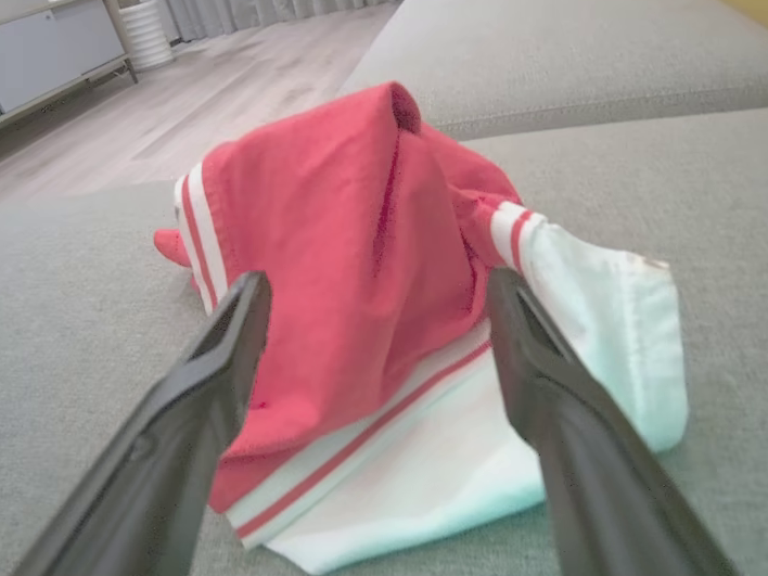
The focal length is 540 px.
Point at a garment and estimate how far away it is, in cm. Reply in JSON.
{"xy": [348, 204], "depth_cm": 17.4}
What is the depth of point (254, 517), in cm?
17.5
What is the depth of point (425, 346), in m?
0.203
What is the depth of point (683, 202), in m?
0.272
